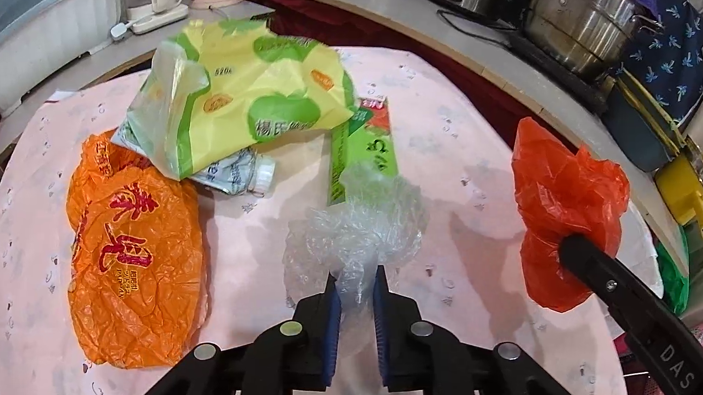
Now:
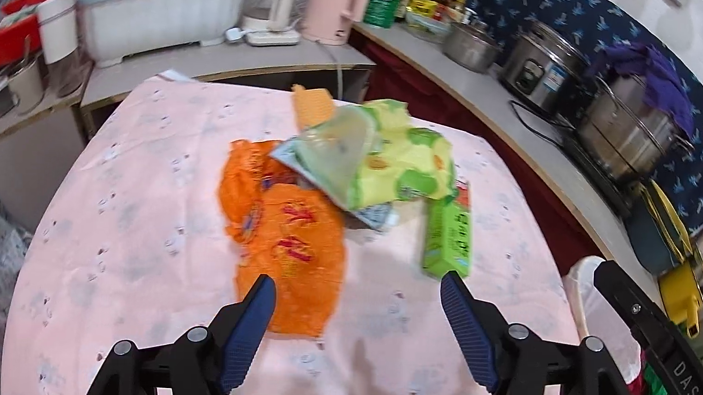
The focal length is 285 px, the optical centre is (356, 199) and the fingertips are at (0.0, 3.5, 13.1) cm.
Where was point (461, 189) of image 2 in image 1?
[375, 109]
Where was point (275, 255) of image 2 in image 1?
[104, 267]
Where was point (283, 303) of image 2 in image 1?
[124, 329]
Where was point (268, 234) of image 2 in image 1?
[92, 242]
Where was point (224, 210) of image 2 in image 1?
[72, 226]
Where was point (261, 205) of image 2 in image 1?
[88, 206]
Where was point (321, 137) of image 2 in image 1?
[150, 97]
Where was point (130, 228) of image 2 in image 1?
[22, 274]
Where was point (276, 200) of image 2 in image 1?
[104, 194]
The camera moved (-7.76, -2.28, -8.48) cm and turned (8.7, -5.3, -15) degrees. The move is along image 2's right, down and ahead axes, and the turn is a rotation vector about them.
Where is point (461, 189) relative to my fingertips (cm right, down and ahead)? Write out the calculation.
In image 1: (375, 109)
Lens distortion: too large to triangulate
Depth ~ 35.5 cm
Right of the camera ~ 13.7 cm
Down from the camera ~ -1.3 cm
Offset = (right, down, depth) - fingertips = (13.7, -1.3, 35.5) - (0.0, 3.5, 13.1) = (13.7, -4.8, 22.4) cm
Between the fingers? no
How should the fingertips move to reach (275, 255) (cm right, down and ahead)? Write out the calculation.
In image 1: (104, 267)
Lens distortion: too large to triangulate
Depth ~ 20.1 cm
Right of the camera ~ -6.0 cm
Down from the camera ~ 4.1 cm
Offset = (right, down, depth) - fingertips = (-6.0, 4.1, 20.1) - (0.0, 3.5, 13.1) = (-6.0, 0.6, 7.0) cm
Between the fingers? no
